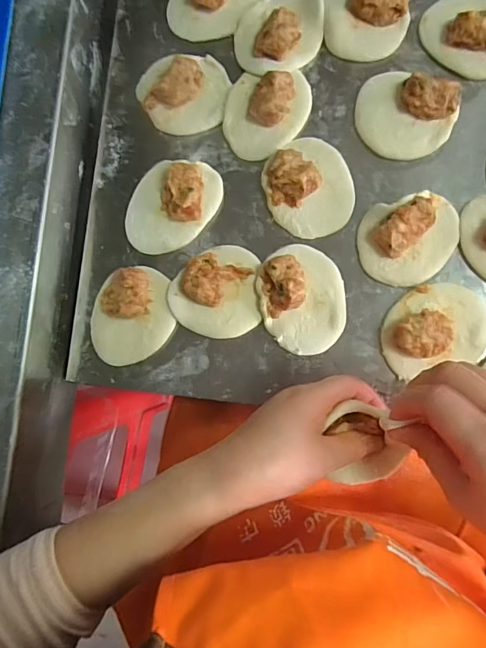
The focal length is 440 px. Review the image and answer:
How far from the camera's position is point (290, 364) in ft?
1.37

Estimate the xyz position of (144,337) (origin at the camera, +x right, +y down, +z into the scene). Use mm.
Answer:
(-95, 12, 425)

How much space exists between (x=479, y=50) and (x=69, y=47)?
1.275ft

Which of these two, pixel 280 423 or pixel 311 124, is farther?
pixel 311 124

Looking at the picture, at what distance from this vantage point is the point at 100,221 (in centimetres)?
45.5

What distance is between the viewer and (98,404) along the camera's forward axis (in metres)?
0.88

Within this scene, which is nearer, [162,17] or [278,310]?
[278,310]

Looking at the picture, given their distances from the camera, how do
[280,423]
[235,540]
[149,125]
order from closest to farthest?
[280,423], [235,540], [149,125]

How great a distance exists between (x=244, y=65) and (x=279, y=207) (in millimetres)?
153

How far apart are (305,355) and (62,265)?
25.7 centimetres

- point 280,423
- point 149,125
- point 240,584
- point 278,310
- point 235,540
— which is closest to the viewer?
point 240,584

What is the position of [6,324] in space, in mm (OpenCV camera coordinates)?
(-216, 0, 405)

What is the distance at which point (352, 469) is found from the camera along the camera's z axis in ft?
1.10

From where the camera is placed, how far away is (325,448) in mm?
300

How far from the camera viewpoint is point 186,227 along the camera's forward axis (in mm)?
432

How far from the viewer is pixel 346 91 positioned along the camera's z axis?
0.43 m

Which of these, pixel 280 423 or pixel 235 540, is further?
pixel 235 540

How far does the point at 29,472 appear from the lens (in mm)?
417

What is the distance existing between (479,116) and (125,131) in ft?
1.14

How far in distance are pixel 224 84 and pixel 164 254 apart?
180 mm

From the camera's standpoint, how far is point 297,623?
0.22 m

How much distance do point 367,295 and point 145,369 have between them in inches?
8.83

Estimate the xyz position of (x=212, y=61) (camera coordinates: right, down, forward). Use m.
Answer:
(-0.031, -0.265, 0.447)
